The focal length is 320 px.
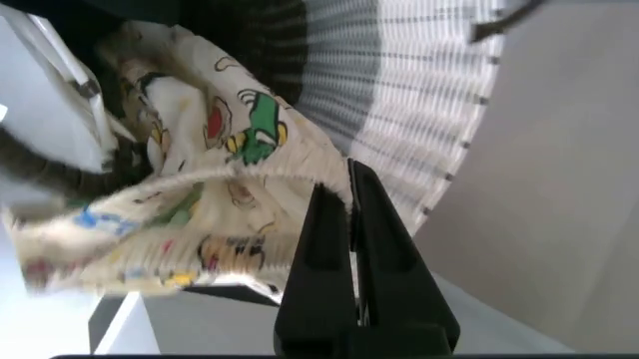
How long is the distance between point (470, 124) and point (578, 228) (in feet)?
1.868

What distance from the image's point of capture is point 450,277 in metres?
0.815

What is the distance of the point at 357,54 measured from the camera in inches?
17.23

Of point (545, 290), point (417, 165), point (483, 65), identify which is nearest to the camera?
point (483, 65)

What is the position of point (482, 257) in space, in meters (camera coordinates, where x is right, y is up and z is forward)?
(0.411, -0.189, 0.788)

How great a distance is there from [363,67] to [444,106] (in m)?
0.133

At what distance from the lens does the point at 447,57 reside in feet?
1.107

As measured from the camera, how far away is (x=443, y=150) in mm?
351

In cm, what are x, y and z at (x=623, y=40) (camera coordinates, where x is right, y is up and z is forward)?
(71.7, 33.0, 73.6)

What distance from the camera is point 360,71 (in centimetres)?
43.9

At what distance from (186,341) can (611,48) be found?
1093mm

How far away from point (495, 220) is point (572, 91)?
14.42 inches

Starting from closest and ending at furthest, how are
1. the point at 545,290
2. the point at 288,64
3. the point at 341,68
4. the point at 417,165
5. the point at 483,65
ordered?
the point at 483,65 → the point at 417,165 → the point at 341,68 → the point at 288,64 → the point at 545,290

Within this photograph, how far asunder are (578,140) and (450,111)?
1.986 ft

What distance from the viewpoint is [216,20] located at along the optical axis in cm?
55.9

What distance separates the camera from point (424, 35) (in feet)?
1.143

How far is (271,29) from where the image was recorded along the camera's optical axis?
54.9 cm

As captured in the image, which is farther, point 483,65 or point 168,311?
point 168,311

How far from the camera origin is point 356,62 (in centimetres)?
44.1

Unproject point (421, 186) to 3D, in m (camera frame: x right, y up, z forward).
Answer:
(0.117, -0.006, 0.356)

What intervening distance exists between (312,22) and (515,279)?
706mm

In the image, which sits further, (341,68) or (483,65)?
(341,68)

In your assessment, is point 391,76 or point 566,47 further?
point 566,47
